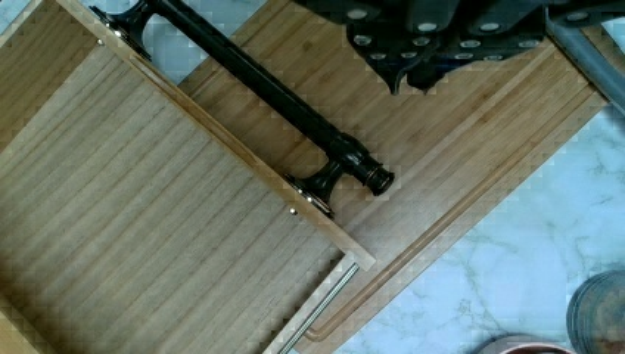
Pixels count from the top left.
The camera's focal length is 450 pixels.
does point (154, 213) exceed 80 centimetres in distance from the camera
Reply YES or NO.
NO

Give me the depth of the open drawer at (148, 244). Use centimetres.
43.4 centimetres

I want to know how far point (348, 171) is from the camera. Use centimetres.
37.1 centimetres

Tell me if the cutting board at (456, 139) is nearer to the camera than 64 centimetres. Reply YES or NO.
YES

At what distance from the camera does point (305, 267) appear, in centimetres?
41.7 centimetres

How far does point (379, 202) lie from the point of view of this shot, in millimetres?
425 millimetres

